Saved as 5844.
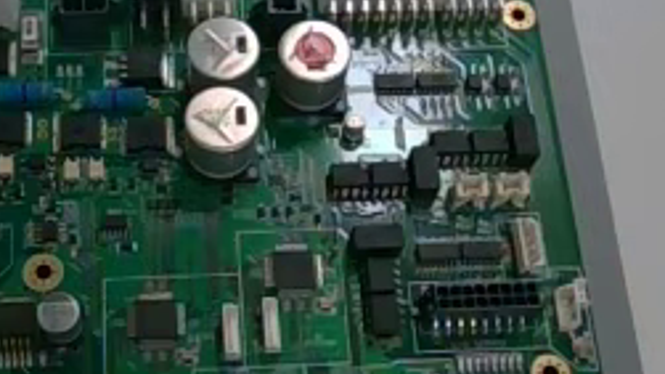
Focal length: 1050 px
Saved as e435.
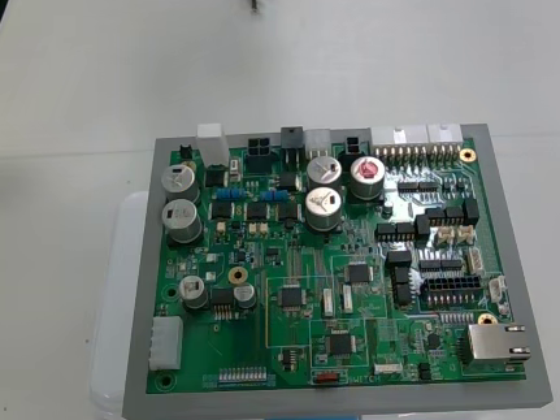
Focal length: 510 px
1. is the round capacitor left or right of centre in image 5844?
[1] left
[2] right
[1] left
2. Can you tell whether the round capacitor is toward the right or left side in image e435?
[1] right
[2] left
[1] right
